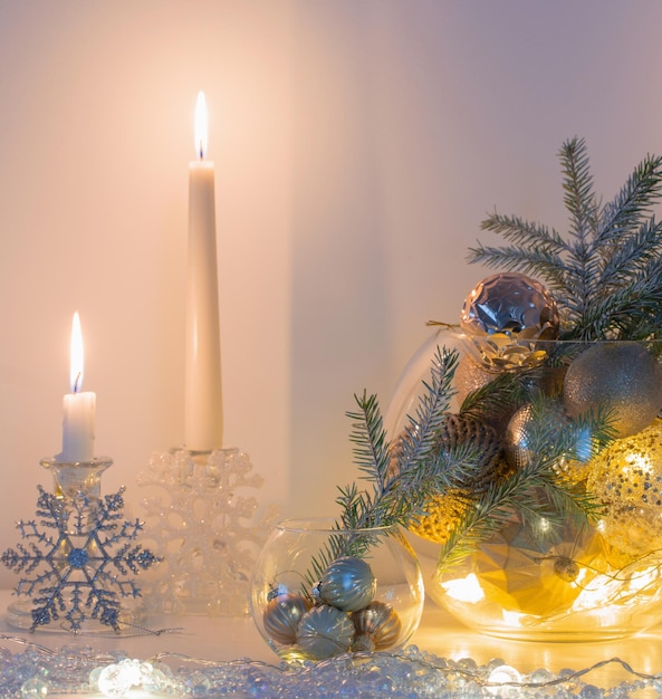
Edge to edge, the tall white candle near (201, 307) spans 2.0 cm.
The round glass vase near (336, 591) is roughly 9.5 cm across.
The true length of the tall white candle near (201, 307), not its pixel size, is 24.0 cm.
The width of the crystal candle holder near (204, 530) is 8.1 cm.
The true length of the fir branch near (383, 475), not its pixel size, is 16.1 cm.
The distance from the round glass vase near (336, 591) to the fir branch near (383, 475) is 9.3 cm.
